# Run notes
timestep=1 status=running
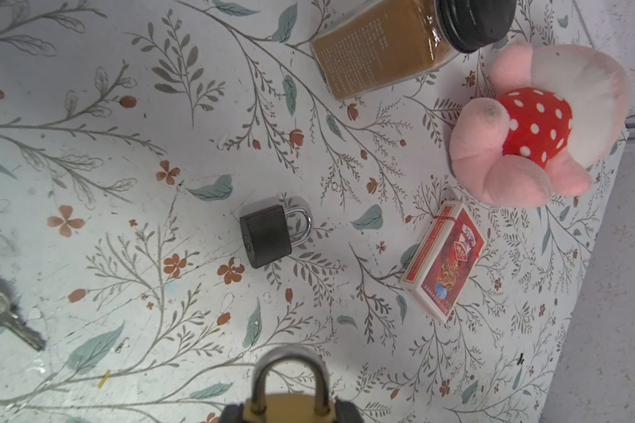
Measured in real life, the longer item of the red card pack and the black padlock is the red card pack.
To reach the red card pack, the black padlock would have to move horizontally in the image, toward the right.
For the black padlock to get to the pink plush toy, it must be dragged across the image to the right.
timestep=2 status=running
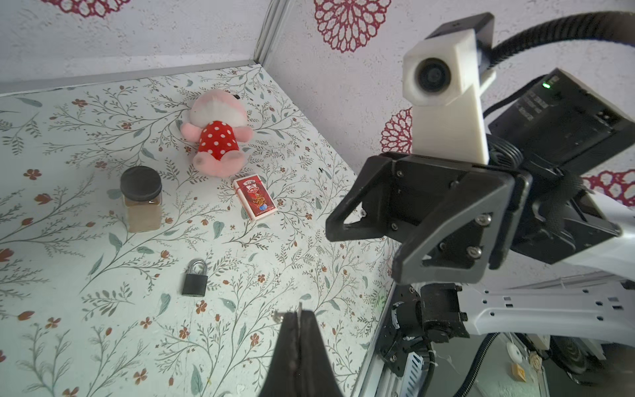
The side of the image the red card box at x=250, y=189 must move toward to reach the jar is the left.
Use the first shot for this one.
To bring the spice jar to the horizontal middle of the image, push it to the left.
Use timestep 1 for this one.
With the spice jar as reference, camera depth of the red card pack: farther.
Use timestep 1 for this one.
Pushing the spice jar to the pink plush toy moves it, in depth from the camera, farther
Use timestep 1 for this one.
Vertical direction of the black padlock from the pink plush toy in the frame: down
